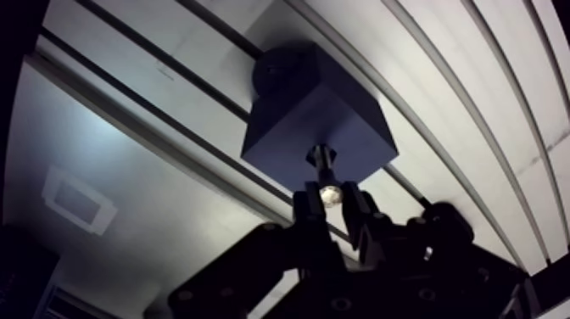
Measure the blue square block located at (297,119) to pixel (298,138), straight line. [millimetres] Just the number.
14
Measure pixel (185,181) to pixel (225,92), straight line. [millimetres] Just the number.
102
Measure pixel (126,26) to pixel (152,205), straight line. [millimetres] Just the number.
192
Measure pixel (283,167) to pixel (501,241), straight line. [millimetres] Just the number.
377
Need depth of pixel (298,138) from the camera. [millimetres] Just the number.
199
